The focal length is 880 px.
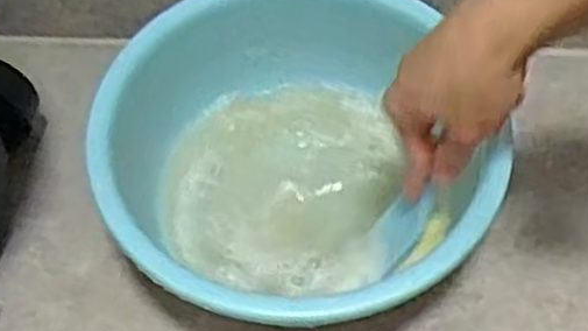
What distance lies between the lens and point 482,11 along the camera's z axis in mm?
448

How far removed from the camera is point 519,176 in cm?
69.5

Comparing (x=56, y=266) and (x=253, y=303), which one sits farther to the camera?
(x=56, y=266)

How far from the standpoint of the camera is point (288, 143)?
0.70 m

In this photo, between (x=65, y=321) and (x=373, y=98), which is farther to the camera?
(x=373, y=98)

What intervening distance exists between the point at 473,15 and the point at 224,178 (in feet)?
0.93

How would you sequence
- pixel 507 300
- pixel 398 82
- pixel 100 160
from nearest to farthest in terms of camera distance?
1. pixel 398 82
2. pixel 100 160
3. pixel 507 300

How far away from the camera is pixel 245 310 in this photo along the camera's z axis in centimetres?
52.3

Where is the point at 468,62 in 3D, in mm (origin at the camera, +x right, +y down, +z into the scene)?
(88, -52, 448)

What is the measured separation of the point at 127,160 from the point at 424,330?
243mm

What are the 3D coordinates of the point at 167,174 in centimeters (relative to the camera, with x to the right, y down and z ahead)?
(-9.7, 0.7, 66.7)

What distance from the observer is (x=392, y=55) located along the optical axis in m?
0.68

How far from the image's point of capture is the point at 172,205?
65.7 cm

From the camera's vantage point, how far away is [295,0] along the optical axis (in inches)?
25.74

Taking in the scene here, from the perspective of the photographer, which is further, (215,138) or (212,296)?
(215,138)

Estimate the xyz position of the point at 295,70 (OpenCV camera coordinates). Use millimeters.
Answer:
(1, -76, 703)

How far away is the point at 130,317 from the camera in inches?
25.00

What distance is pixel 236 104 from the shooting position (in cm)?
70.7

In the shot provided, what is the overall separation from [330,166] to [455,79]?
0.25 m

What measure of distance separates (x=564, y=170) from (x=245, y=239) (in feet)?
0.84

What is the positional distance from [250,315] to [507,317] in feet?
0.69

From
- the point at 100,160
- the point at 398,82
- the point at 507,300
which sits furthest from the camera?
the point at 507,300

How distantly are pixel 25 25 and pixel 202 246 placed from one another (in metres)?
0.27
